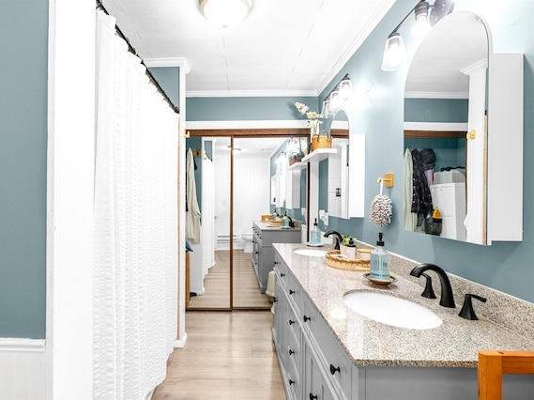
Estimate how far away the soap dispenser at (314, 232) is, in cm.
255.9
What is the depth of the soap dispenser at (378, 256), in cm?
139.3
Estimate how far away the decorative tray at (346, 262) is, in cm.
172.8
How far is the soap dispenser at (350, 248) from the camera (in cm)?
183.8
